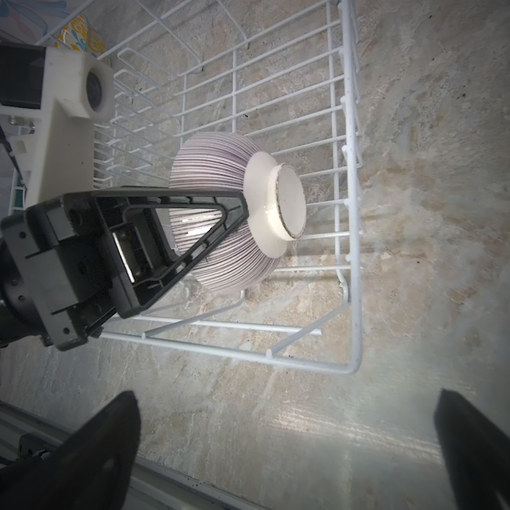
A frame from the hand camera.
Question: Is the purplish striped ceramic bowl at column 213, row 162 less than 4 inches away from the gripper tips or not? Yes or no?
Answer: No

